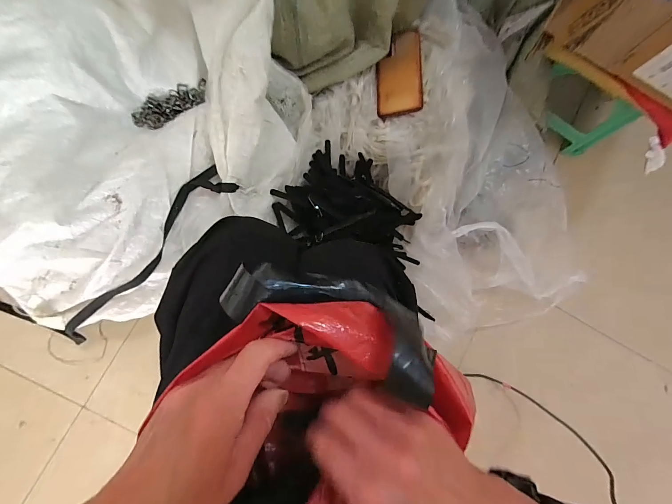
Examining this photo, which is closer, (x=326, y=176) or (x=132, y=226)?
(x=132, y=226)

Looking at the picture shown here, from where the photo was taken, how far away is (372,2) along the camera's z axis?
1.606 feet

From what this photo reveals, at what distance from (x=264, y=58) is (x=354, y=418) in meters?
0.445

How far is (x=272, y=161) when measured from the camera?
1.726 feet

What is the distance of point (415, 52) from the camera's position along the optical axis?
0.556m

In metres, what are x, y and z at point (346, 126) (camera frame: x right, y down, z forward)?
(0.018, -0.227, 0.584)

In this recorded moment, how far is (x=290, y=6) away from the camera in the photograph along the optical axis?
478 mm

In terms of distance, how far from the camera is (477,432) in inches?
28.49

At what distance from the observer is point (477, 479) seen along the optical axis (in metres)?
0.190

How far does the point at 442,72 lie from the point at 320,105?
205mm

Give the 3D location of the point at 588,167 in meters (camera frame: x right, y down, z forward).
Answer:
(0.596, -0.199, 0.758)

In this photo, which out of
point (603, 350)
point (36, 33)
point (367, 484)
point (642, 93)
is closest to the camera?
point (367, 484)

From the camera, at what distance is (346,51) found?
53.0cm

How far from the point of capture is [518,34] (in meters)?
0.617

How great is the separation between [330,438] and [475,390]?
0.630 meters

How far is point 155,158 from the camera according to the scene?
46.1 centimetres

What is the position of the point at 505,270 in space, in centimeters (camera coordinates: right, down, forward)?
(32.8, 3.6, 62.2)

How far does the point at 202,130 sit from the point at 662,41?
2.124 feet

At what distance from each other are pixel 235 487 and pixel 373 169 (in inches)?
21.18

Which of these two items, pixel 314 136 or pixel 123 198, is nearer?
pixel 123 198

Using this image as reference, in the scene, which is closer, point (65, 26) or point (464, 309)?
point (65, 26)

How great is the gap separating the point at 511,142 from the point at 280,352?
58.2 cm

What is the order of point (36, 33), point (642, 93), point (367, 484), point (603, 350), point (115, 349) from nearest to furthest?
1. point (367, 484)
2. point (36, 33)
3. point (642, 93)
4. point (115, 349)
5. point (603, 350)
